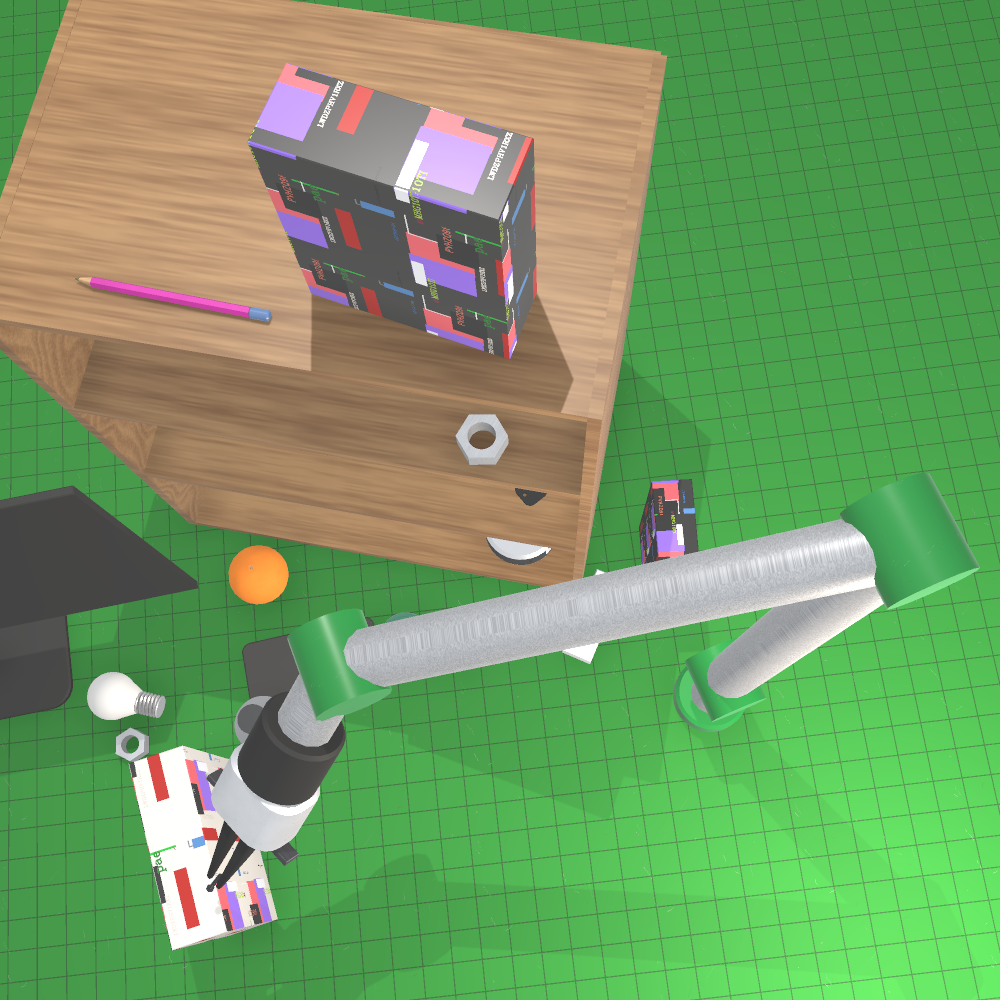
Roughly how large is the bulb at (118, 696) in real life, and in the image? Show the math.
Actual span: about 8.1 cm
Opposite edges: (87, 696), (163, 696)
Span in the image = 163 - 87 = 76 px
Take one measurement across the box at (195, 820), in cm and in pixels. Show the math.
Actual span: about 17.9 cm
Opposite edges: (177, 747), (225, 936)
Span in the image = sqrt((225 - 177)^2 + (936 - 747)^2) = 195 px
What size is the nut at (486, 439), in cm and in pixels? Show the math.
Actual span: about 4.3 cm
Opposite edges: (456, 439), (507, 439)
Span in the image = 507 - 456 = 51 px
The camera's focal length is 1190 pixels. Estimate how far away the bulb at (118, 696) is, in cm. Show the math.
Depth = focal length * actual span / span in the image = 1190 * 8.1 / 76 = 126.8 cm
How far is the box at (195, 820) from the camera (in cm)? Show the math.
Depth = focal length * actual span / span in the image = 1190 * 17.9 / 195 = 109.2 cm
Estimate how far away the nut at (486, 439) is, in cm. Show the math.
Depth = focal length * actual span / span in the image = 1190 * 4.3 / 51 = 100.3 cm
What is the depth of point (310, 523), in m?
1.41
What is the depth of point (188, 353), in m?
0.86
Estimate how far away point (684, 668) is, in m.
1.32
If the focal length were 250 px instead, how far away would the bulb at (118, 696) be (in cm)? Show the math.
Depth = focal length * actual span / span in the image = 250 * 8.1 / 76 = 26.6 cm
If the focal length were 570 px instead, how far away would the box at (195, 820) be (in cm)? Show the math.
Depth = focal length * actual span / span in the image = 570 * 17.9 / 195 = 52.3 cm
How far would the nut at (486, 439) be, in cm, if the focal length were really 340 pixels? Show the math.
Depth = focal length * actual span / span in the image = 340 * 4.3 / 51 = 28.7 cm
